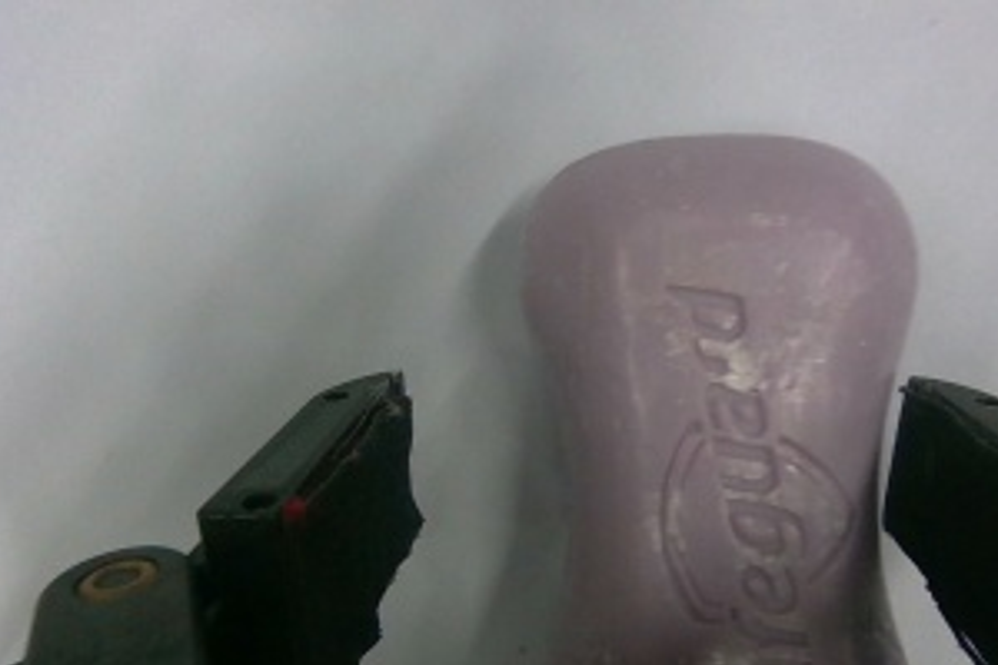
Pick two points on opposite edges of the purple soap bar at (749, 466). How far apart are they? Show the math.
Real size ≈ 3.6 cm
Endpoints: (571, 468), (877, 466)
Apparent size = √((877 − 571)² + (468 − 466)²) = 306 px
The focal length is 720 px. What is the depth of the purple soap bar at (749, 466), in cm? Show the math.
Depth = focal length × real size ÷ apparent size = 720 × 3.6 ÷ 306 = 8.5 cm
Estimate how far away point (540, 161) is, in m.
0.111
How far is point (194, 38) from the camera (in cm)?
10.9
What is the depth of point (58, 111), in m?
0.110
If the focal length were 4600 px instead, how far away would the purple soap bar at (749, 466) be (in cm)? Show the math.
Depth = focal length × real size ÷ apparent size = 4600 × 3.6 ÷ 306 = 54.1 cm
